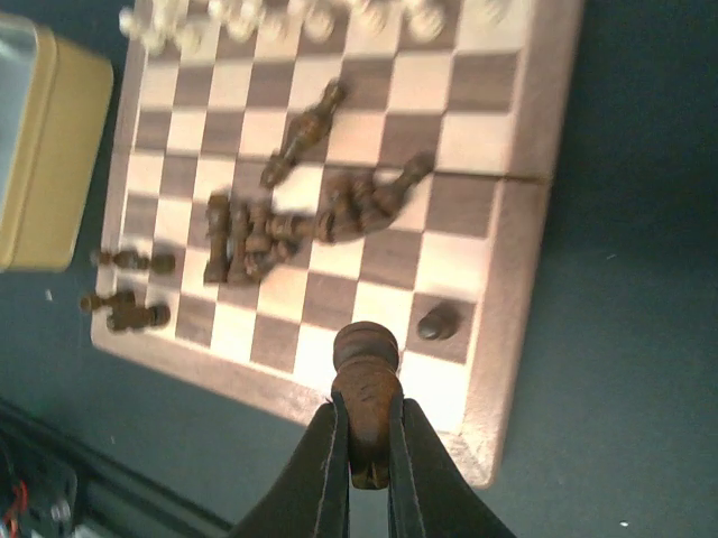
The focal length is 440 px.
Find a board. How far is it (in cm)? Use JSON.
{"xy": [210, 111], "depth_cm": 27.5}
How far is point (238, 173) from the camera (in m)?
0.264
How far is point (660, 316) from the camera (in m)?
0.194
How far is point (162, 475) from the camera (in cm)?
31.8
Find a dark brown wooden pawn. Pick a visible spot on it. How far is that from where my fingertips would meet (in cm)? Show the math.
Where the fingertips would meet: at (367, 423), depth ~ 9.6 cm
Dark brown wooden pawn: at (218, 206), depth ~ 25.4 cm
Forward = object depth - fingertip depth = 25.4 - 9.6 = 15.8 cm
Right of the fingertips ~ -8.2 cm
Down from the fingertips ~ -7.0 cm
Total distance = sqrt(forward**2 + right**2 + down**2) = sqrt(15.8**2 + (-8.2)**2 + (-7.0)**2) = 19.1 cm
